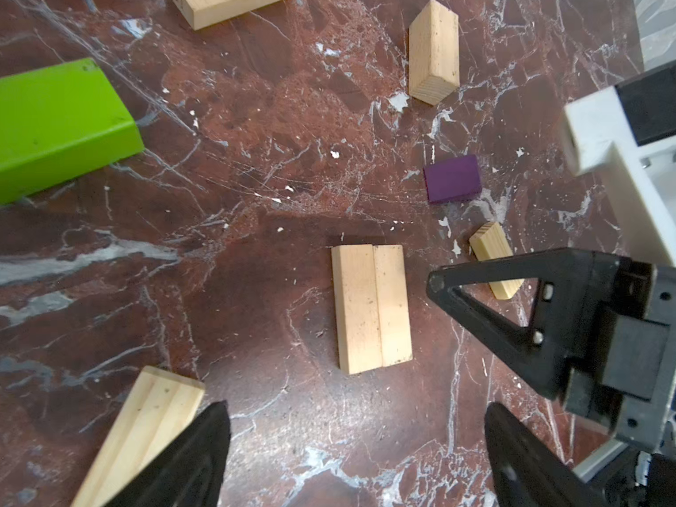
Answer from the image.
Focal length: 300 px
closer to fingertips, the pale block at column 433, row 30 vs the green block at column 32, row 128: the green block
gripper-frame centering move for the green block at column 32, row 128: left by 12.4 centimeters, then up by 7.6 centimeters
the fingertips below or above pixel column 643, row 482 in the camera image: above
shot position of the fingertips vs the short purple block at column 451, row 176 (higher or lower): lower
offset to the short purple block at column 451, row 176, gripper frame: right by 7.7 centimeters, then up by 3.1 centimeters, then forward by 17.9 centimeters
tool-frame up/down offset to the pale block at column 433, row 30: up by 12.7 centimeters
